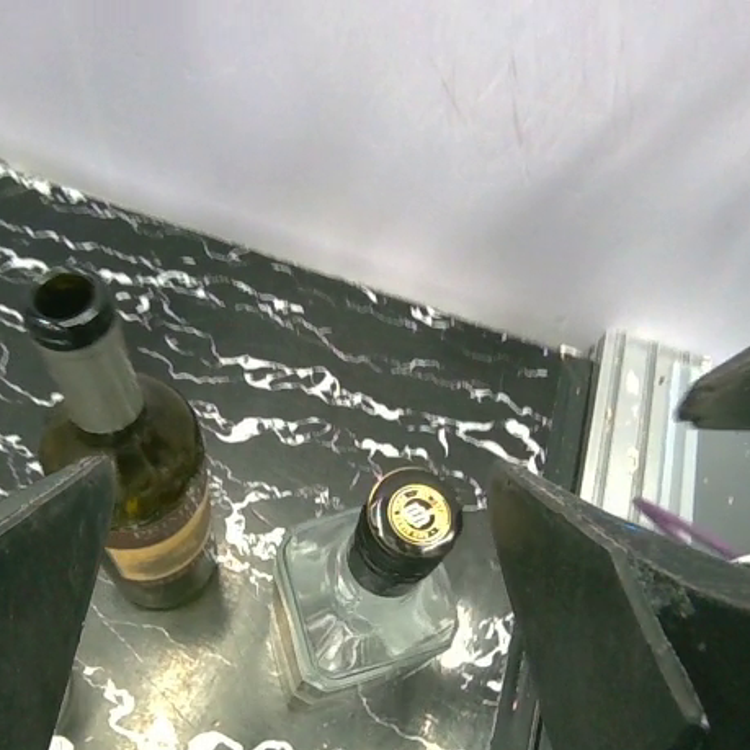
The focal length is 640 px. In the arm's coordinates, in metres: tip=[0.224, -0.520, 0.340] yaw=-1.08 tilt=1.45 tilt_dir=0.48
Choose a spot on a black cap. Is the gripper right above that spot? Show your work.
Black cap: pixel (409, 526)
Going straight down, the gripper lands at: (257, 690)
Offset right in the picture ≈ 0.035 m
Offset up in the picture ≈ 0.003 m
Picture right, in the arm's axes = (cos(yaw), sin(yaw)) = (cos(-1.08), sin(-1.08)) = (0.471, -0.882)
Picture up, in the arm's axes = (-sin(yaw), cos(yaw)) = (0.882, 0.471)
Move = offset right × picture right + offset up × picture up = 0.035 × (0.471, -0.882) + 0.003 × (0.882, 0.471) = (0.019, -0.029) m
Goal = tip + move = (0.224, -0.520) + (0.019, -0.029) = (0.243, -0.549) m
Length of the move = √(0.019² + (-0.029)²) = 0.035 m
Lined up (within 0.02 m)? 0.035 ≥ 0.02, so no
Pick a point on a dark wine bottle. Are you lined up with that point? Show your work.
Dark wine bottle: pixel (118, 412)
Going straight down, the gripper lands at: (257, 690)
Offset right in the picture ≈ -0.063 m
Offset up in the picture ≈ 0.062 m
Picture right, in the arm's axes = (cos(yaw), sin(yaw)) = (cos(-1.08), sin(-1.08)) = (0.471, -0.882)
Picture up, in the arm's axes = (-sin(yaw), cos(yaw)) = (0.882, 0.471)
Move = offset right × picture right + offset up × picture up = -0.063 × (0.471, -0.882) + 0.062 × (0.882, 0.471) = (0.025, 0.085) m
Goal = tip + move = (0.224, -0.520) + (0.025, 0.085) = (0.249, -0.435) m
Length of the move = √(0.025² + 0.085²) = 0.089 m
Lined up (within 0.02 m)? 0.089 ≥ 0.02, so no
